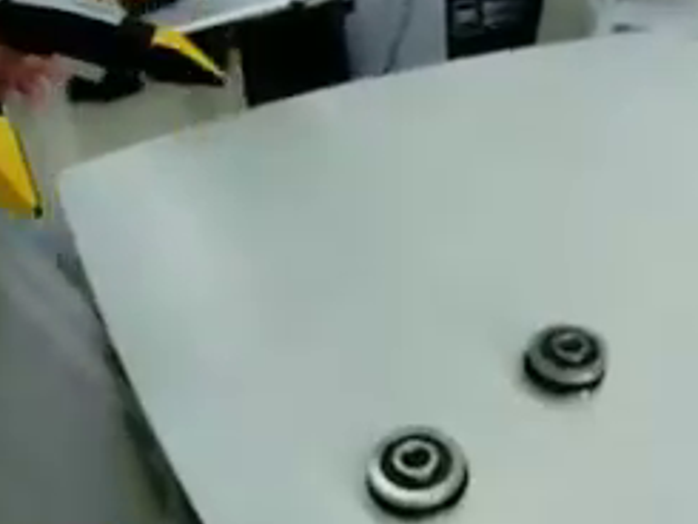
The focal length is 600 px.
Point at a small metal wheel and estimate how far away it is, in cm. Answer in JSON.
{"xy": [414, 471], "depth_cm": 23.6}
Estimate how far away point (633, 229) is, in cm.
44.2
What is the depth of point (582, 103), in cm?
69.0
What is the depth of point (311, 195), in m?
0.49
